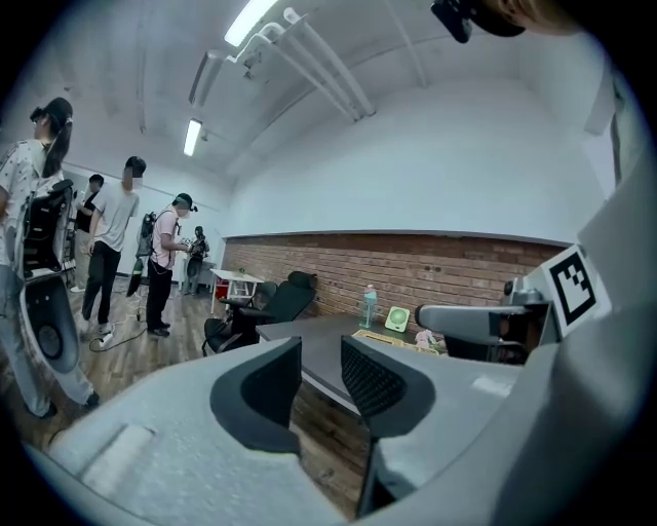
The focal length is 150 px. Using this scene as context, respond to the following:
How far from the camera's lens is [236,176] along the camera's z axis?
3653 millimetres

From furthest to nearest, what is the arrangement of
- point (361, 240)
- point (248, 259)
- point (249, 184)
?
point (249, 184) > point (248, 259) > point (361, 240)

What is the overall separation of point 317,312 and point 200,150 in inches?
168.65

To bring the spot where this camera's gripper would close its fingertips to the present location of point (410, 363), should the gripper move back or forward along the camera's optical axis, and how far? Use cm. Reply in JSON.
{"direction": "back", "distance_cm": 4.7}

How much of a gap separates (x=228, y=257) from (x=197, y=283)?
0.982 metres

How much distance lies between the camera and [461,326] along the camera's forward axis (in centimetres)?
10.4

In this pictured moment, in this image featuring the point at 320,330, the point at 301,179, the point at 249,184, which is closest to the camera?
the point at 320,330

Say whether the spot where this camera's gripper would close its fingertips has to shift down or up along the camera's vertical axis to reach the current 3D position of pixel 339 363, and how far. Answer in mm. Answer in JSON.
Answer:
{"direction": "down", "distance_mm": 310}

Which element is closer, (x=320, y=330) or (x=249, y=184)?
(x=320, y=330)

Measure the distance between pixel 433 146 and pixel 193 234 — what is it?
475.8cm

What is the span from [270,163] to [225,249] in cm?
261.1

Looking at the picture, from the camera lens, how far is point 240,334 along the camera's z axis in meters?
0.936

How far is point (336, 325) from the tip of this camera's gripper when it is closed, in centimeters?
87.3

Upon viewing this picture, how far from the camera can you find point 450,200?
80.2 cm

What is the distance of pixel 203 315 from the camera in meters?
2.024

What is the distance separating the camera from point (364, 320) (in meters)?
0.966

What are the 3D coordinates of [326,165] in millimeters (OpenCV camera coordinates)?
(-2, -1057, 1570)

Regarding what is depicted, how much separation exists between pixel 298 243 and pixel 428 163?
1.525 metres

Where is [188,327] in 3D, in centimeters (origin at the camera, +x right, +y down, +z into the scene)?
(-184.4, 88.7, 155.9)

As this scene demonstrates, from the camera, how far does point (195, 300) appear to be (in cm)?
253.3

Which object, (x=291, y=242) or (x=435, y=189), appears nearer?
(x=435, y=189)

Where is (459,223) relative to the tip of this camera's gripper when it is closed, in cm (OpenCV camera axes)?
(79.1, -27.9, 64.8)

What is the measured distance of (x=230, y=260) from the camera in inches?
132.75

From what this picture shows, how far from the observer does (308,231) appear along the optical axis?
5.215 feet

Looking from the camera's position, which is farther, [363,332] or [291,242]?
[291,242]

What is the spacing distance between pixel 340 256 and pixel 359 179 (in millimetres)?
721

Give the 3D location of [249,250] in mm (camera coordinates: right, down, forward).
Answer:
(-1437, -196, 2712)
